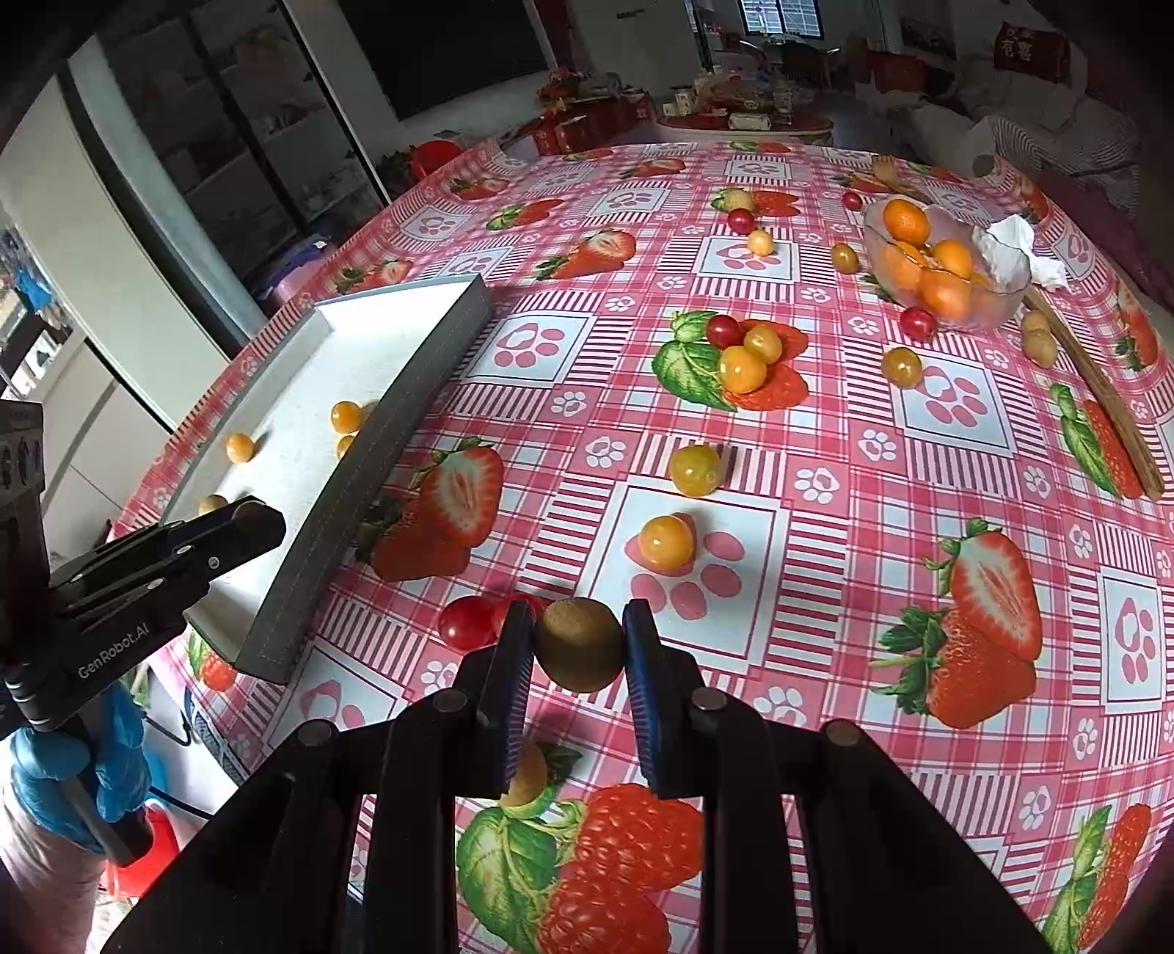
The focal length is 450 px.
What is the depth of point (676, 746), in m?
0.066
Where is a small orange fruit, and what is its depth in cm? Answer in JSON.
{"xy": [907, 223], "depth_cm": 19.3}
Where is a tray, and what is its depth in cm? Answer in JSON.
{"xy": [389, 346], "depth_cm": 32.3}
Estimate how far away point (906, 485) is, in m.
0.158
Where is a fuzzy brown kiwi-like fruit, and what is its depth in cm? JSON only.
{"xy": [577, 634], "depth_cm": 10.4}
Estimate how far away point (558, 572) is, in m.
0.183
